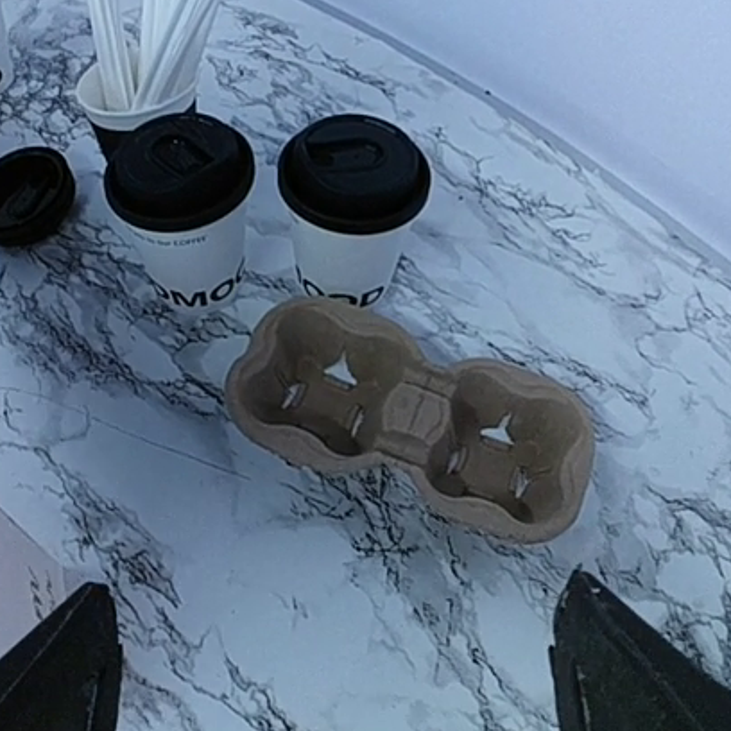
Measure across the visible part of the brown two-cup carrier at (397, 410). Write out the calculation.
Actual size ≈ 21.2 cm
Endpoints: (243, 354), (589, 481)
Size in pixels = √((589 − 243)² + (481 − 354)²) = 369 px
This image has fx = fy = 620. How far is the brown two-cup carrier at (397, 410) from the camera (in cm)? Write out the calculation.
Distance from the camera = focal length × actual size ÷ size in pixels = 620 × 21.2 ÷ 369 = 35.6 cm
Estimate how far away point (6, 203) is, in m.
0.453
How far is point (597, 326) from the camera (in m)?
0.433
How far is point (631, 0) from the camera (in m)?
0.434
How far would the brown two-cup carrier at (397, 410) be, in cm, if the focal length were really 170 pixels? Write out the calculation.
Distance from the camera = focal length × actual size ÷ size in pixels = 170 × 21.2 ÷ 369 = 9.8 cm
